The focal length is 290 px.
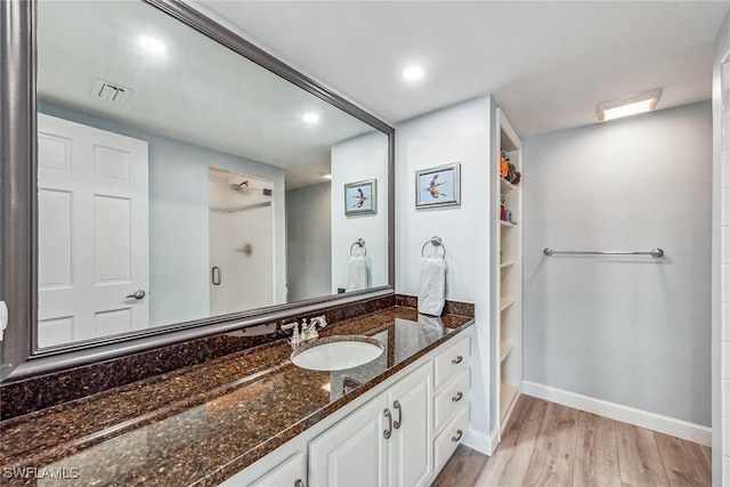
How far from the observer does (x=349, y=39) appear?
130cm

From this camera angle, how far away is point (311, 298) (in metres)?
1.66

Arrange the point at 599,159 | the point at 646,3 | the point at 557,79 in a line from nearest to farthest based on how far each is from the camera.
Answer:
the point at 646,3 < the point at 557,79 < the point at 599,159

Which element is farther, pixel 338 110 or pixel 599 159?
pixel 599 159

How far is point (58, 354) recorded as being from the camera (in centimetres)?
85

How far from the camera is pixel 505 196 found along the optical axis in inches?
100

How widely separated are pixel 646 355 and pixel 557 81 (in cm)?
194

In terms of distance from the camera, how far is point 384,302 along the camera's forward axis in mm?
2100

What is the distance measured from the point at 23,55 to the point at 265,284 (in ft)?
3.48

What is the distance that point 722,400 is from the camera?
1.18 metres

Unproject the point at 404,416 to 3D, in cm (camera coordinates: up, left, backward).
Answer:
(-73, -17, -124)

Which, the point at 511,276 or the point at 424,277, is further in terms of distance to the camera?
the point at 511,276

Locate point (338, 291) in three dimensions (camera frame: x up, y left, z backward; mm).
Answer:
(-299, 167, -1839)

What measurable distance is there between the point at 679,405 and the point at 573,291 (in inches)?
35.3

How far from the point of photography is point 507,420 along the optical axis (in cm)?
212

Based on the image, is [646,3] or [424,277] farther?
[424,277]

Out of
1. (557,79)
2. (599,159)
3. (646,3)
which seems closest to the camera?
(646,3)

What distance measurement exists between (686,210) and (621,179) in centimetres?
40

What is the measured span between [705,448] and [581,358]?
734 millimetres

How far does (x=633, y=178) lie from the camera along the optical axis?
81.9 inches

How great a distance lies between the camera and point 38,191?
826 millimetres

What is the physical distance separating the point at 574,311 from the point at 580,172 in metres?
1.08

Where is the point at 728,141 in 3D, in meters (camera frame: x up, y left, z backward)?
(0.41, -1.47, -1.19)
